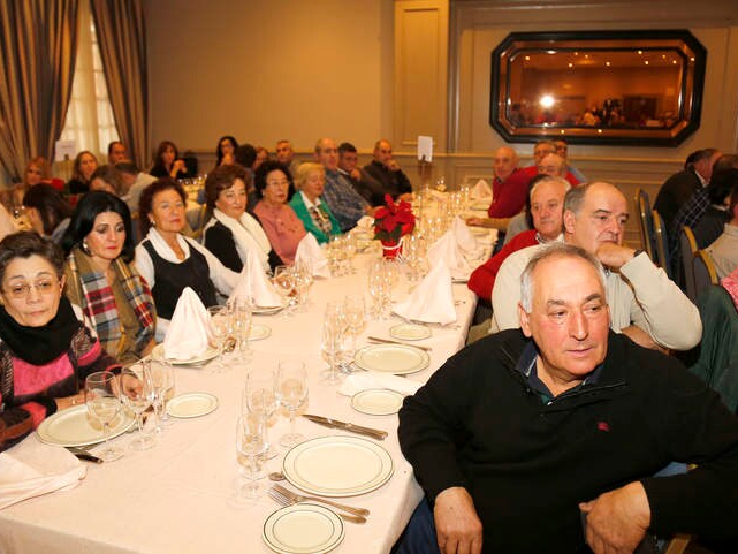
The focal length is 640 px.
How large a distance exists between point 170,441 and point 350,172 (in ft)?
19.7

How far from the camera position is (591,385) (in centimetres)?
166

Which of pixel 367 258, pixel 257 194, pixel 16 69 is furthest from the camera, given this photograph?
pixel 16 69

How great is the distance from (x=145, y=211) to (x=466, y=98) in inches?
240

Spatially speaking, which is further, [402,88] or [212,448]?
[402,88]

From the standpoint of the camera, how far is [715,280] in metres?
2.96

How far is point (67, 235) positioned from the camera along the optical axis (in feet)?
9.47

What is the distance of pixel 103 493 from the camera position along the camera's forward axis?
153 centimetres

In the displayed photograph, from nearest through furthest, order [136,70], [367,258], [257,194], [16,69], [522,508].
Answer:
[522,508]
[367,258]
[257,194]
[16,69]
[136,70]

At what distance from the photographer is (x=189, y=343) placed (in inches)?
91.8

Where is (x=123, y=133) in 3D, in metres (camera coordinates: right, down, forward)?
(-3.53, -2.07, 9.06)

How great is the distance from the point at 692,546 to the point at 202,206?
454 cm

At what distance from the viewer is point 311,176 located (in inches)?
213

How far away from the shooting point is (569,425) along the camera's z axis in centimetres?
168

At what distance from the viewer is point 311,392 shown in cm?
211

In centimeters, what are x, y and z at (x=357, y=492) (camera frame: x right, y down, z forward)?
(-3, 52, 152)

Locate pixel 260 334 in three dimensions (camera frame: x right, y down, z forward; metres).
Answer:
(-0.45, 0.24, 2.64)

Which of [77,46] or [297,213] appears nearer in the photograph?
[297,213]

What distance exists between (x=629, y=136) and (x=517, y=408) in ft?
24.3

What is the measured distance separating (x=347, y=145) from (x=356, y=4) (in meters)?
2.32

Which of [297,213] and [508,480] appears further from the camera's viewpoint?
[297,213]

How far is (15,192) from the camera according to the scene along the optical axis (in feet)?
16.8

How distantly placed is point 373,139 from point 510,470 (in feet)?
25.0
